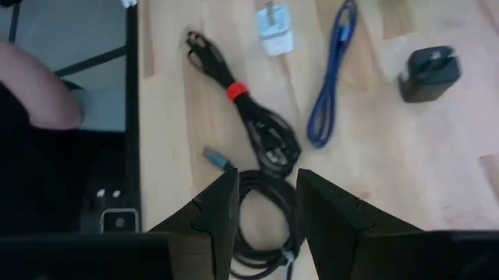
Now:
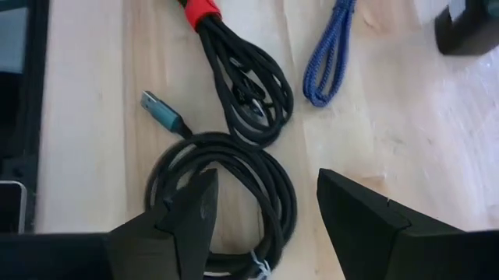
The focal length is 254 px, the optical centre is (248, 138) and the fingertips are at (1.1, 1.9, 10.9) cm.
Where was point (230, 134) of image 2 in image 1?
[261, 171]
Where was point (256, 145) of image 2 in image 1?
[278, 177]
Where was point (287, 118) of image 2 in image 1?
[298, 158]
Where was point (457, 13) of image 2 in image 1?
[406, 78]
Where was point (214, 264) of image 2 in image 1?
[254, 257]
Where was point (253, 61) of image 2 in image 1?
[273, 122]
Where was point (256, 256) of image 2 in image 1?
[284, 250]
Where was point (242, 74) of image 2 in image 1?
[265, 131]
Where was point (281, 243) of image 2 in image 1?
[299, 241]
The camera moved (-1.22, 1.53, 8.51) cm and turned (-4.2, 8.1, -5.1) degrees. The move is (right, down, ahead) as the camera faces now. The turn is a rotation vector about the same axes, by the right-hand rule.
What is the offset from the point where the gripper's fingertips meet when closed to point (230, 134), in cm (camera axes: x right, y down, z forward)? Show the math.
Same point in image 1: (261, 171)
Lens distortion: small
With the camera's turn undone = (261, 171) rotated by (4.2, -8.1, 5.1) degrees = (223, 152)
Shift in y = 152 - 134 = 18 px
Pixels from centre = 152 - 138 = 14 px
Depth = (focal length * move down - pixels from centre * move ahead) / shift = (254 * 1.53 - 14 * 8.51) / 18 = (388.62 - 119.14) / 18 = 269.48 / 18 = 15.0 cm
Right of the camera = (x - centre x) * depth / focal length = (230 - 248) * 15.0 / 254 = -1.1 cm
Down from the camera = (y - centre y) * depth / focal length = (134 - 138) * 15.0 / 254 = -0.2 cm
Offset = (right, down, depth) - fingertips = (-1.1, -0.2, 15.0) - (1.1, 1.9, 10.9) = (-2.2, -2.1, 4.1) cm
Is that point where the fingertips would close? no
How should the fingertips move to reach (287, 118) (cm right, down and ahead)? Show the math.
Same point in image 1: (298, 158)
Lens distortion: small
With the camera's turn undone = (298, 158) rotated by (4.2, -8.1, 5.1) degrees = (260, 142)
Shift in x = 260 - 287 = -27 px
Pixels from centre = 260 - 248 = 12 px
Depth = (focal length * move right - pixels from centre * move ahead) / shift = (254 * (-1.22) - 12 * 8.51) / (-27) = (-309.88 - 102.12) / (-27) = -412 / (-27) = 15.3 cm
Right of the camera = (x - centre x) * depth / focal length = (287 - 248) * 15.3 / 254 = 2.3 cm
Down from the camera = (y - centre y) * depth / focal length = (118 - 138) * 15.3 / 254 = -1.2 cm
Offset = (right, down, depth) - fingertips = (2.3, -1.2, 15.3) - (1.1, 1.9, 10.9) = (1.2, -3.1, 4.4) cm
Is that point where the fingertips would close? no
